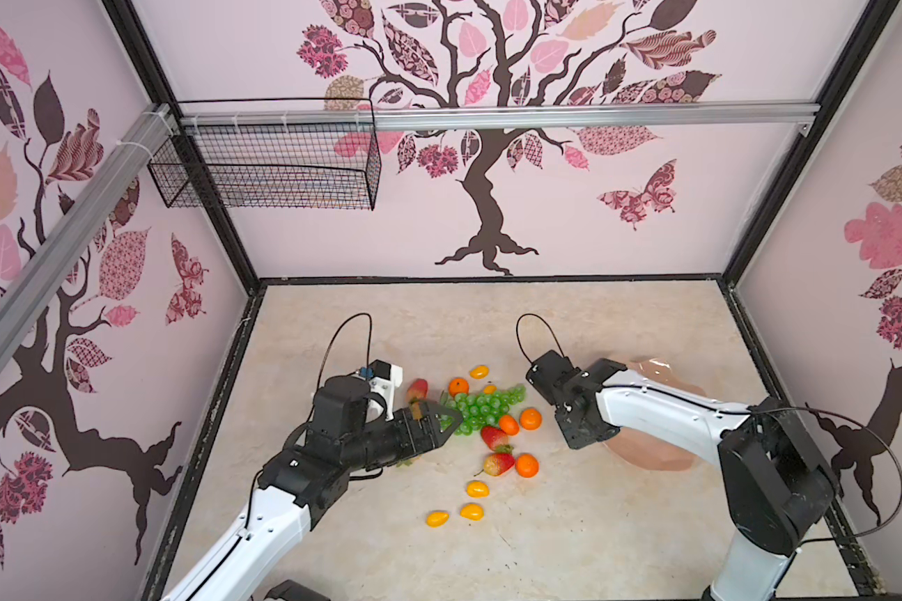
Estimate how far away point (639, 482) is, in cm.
91.4
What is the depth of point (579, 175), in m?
1.08
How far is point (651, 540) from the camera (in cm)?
85.0
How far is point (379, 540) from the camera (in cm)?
85.7
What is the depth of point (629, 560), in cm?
83.0
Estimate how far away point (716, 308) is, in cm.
118.3
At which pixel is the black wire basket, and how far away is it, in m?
(243, 144), 0.943 m
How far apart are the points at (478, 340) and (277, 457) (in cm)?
59.1
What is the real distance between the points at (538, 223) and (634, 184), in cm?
22.4
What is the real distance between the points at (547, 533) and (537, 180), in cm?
70.1
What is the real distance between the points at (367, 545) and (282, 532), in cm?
37.2
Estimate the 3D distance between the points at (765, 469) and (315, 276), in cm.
106.1
